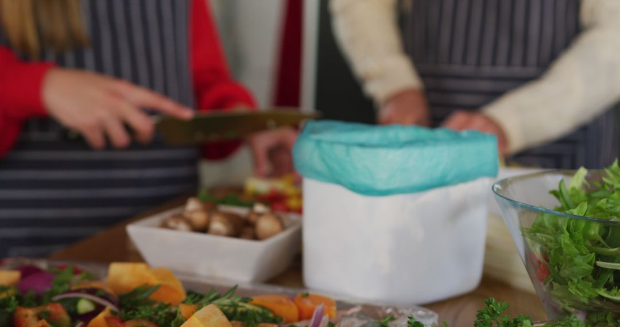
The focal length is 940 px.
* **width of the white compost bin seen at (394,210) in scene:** 6.7in
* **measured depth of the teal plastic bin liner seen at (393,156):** 32.9in
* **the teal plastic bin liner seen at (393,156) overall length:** 7.3in
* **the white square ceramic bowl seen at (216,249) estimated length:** 6.5in
